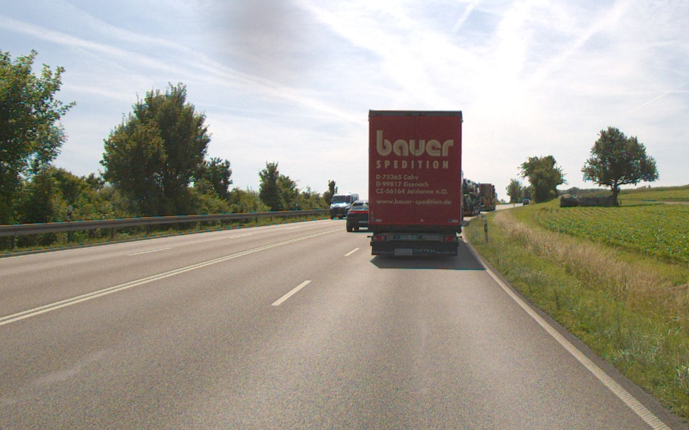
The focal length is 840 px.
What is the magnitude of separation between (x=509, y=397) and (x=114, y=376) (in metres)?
3.51

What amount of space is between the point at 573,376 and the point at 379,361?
6.25 feet

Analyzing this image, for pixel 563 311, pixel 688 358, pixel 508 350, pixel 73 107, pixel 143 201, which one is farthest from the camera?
pixel 143 201

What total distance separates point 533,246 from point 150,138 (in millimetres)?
26068

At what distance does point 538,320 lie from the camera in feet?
36.2

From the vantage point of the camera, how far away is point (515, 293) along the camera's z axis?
47.5 feet

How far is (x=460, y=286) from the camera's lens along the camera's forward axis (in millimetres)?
15480

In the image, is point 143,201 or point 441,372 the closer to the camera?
point 441,372

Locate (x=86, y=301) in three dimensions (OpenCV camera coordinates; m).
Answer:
(-4.00, 1.28, 13.46)

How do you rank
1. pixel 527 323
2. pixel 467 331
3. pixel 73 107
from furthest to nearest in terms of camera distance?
1. pixel 73 107
2. pixel 527 323
3. pixel 467 331

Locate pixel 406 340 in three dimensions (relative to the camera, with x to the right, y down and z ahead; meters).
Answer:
(0.69, 1.34, 9.34)

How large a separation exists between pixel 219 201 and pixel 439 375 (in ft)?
168

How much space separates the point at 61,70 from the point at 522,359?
89.3 ft

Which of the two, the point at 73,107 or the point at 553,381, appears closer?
the point at 553,381

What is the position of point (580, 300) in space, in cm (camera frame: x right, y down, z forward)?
(358, 124, 1251)

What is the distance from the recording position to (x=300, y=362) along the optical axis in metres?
8.23

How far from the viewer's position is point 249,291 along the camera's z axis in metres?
14.6

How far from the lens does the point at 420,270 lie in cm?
1905

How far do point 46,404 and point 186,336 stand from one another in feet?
10.8

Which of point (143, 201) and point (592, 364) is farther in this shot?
point (143, 201)

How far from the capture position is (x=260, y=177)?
2996 inches

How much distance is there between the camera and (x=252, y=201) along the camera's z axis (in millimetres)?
66510

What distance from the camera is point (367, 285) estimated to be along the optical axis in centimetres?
1566
